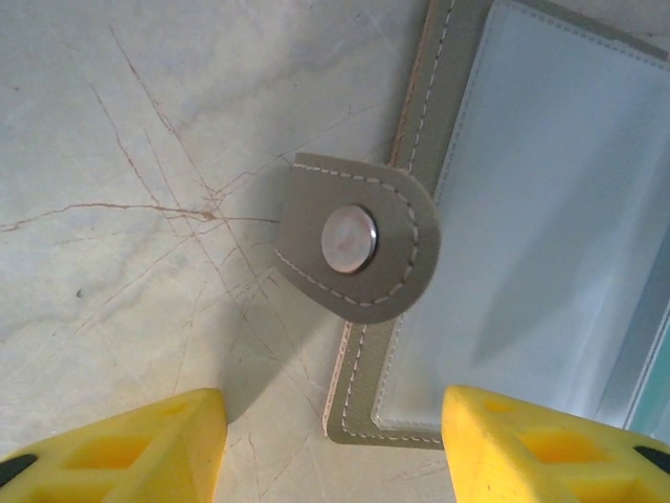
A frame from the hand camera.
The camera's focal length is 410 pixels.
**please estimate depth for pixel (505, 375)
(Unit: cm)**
around 10.3 cm

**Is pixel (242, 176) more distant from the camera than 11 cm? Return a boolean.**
false

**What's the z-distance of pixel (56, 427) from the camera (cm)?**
around 8.7 cm

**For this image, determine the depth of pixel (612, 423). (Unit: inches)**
around 4.3 in

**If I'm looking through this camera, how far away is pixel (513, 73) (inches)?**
around 3.5 in

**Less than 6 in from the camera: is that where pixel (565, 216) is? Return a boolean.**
true

